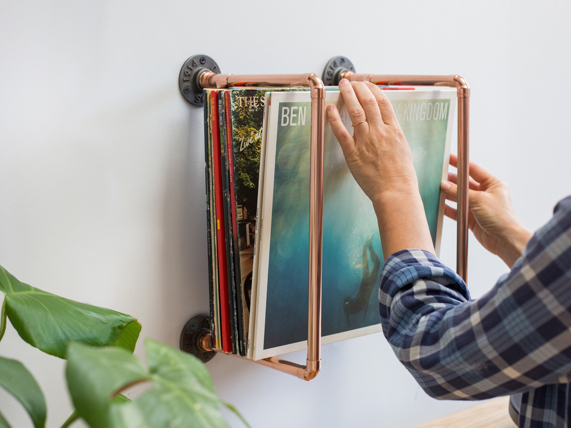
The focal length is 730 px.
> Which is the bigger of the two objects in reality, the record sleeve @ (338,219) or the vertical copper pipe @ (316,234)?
record sleeve
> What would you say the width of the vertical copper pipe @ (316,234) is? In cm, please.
1.3
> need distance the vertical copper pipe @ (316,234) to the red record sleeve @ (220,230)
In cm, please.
11.7
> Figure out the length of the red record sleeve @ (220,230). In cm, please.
30.5
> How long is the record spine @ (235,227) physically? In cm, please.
30.6
